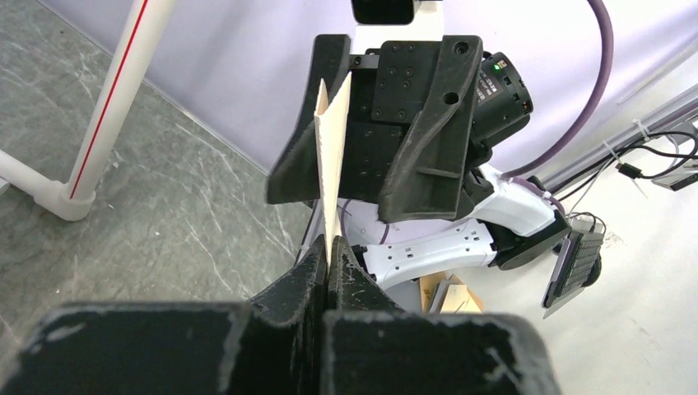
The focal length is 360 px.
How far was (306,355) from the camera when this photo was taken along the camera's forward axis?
52mm

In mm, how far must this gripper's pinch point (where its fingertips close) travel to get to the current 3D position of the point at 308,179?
35

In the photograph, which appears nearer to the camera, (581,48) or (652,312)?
(581,48)

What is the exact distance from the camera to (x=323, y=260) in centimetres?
11.2

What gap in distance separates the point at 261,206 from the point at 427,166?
52.4 cm

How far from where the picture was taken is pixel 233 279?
1.761 ft

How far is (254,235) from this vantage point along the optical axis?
24.31 inches

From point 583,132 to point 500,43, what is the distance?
270 millimetres

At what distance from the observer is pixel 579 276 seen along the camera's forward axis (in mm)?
731

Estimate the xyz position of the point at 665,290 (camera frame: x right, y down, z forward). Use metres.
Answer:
(1.036, 0.297, 1.147)

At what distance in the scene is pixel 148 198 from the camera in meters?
0.519

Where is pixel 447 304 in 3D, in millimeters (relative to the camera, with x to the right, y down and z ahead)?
(241, 255, 860)

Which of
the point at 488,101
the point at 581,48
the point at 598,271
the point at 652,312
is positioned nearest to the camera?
the point at 488,101

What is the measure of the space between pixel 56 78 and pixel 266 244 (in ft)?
1.336

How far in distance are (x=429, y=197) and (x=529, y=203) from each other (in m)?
0.308

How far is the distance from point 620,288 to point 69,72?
154.5 centimetres

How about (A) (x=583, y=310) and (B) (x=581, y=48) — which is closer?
(B) (x=581, y=48)

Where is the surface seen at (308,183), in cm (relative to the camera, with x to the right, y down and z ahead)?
(-1.9, -0.7, 16.9)

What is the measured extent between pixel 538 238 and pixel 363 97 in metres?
0.390

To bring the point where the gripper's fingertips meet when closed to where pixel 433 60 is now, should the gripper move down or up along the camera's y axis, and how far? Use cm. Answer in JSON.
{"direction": "up", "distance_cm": 9.6}

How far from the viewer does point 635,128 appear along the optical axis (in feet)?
2.020

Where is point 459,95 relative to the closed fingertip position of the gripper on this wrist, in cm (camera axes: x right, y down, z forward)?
(6.3, -7.1, 3.2)

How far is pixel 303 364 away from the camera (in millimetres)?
53

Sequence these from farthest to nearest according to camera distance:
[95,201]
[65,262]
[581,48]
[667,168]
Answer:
[581,48] > [667,168] > [95,201] > [65,262]

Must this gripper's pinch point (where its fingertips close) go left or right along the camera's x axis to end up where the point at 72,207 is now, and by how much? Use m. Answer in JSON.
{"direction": "left", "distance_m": 0.313}

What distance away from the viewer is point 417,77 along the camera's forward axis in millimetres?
204

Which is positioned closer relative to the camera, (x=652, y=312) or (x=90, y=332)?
(x=90, y=332)
